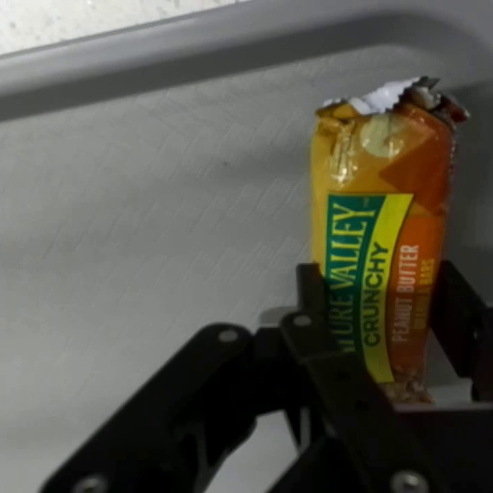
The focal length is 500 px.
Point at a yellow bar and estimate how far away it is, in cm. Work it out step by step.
Pixel: (387, 226)
Edges: (312, 226), (443, 243)
Apparent size = sqrt((443 - 312)^2 + (243 - 226)^2) = 132 px
Actual size: about 3.9 cm
Distance from the camera = focal length * actual size / apparent size = 500 * 3.9 / 132 = 14.8 cm
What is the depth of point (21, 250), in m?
0.199
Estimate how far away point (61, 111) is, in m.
0.179
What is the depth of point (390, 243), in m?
0.145
